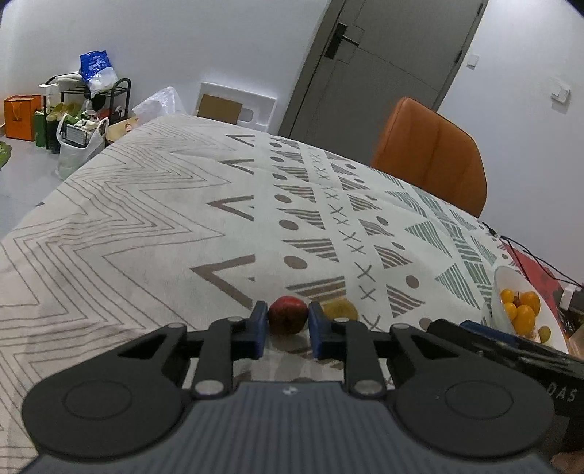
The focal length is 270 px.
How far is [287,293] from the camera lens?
0.184 m

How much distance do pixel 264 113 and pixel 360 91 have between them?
58.2 cm

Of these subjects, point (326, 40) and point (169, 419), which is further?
point (326, 40)

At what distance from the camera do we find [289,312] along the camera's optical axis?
13.7 cm

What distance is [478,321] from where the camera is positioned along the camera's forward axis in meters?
0.237

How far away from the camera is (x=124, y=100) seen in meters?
1.284

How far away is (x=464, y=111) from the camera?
117.3 cm

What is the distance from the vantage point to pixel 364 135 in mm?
1564

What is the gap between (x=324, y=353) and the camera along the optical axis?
99 millimetres

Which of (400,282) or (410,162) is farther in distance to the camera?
(410,162)

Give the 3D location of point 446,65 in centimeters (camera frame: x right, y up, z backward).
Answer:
(98.3, 111.9, -120.8)

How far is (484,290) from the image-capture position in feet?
0.955

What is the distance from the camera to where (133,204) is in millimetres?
196

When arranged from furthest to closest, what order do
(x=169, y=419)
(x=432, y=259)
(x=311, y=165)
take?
(x=311, y=165) → (x=432, y=259) → (x=169, y=419)

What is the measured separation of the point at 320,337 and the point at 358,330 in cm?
1.5

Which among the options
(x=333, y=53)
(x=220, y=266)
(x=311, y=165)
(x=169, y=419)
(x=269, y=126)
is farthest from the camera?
(x=269, y=126)

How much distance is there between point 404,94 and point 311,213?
156.6 centimetres

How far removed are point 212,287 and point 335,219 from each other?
15.8 cm

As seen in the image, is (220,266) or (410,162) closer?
(220,266)

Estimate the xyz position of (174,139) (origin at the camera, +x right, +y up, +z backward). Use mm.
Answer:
(-145, 131, -302)

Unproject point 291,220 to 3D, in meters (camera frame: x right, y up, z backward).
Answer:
(0.002, 0.022, -0.249)

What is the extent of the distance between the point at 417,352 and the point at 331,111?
1.629 metres

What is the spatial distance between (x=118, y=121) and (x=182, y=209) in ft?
5.222
